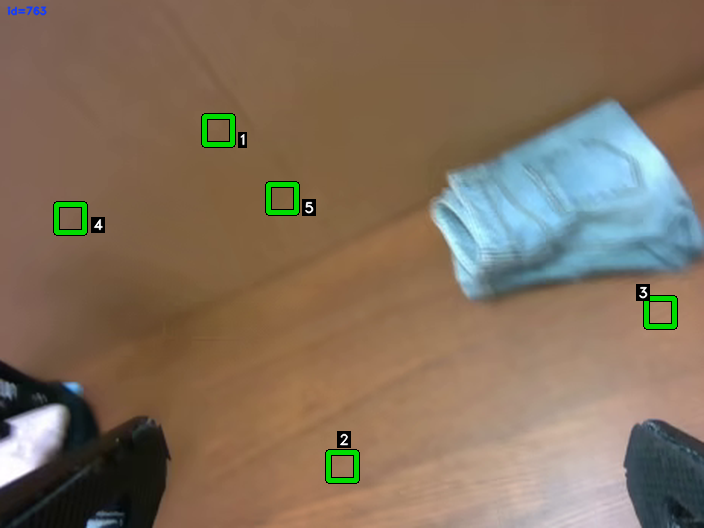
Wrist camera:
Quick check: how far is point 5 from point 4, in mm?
273 millimeters.
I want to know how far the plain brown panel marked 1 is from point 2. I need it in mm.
421 millimeters.
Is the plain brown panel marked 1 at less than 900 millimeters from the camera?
Yep.
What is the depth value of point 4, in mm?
676 millimeters.
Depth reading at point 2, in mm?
562 millimeters.
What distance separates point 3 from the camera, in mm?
491 millimeters.
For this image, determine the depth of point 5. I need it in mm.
702 millimeters.
